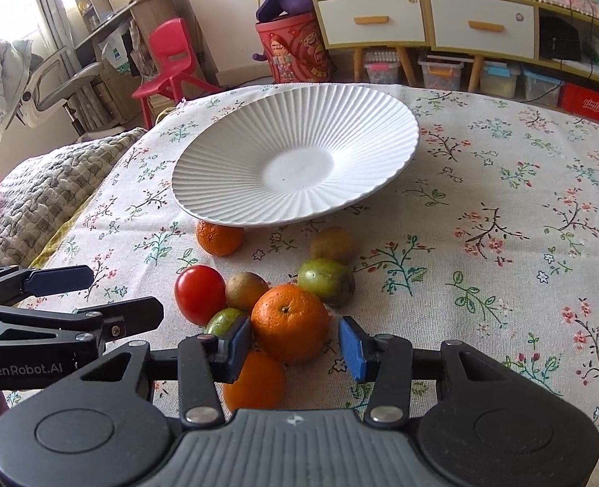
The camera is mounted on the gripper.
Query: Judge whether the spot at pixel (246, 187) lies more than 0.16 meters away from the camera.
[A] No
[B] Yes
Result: B
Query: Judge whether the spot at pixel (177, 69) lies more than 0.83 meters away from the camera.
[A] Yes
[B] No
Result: A
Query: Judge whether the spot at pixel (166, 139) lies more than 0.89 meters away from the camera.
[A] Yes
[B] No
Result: B
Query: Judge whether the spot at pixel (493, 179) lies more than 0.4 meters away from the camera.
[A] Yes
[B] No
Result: B
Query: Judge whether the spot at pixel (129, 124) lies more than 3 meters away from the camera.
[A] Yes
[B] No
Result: B
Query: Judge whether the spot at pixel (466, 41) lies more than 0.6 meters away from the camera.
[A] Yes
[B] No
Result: A
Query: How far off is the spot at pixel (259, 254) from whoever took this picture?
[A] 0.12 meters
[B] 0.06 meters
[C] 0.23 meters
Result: C
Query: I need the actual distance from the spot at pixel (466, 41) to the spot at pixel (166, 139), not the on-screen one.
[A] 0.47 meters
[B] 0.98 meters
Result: B
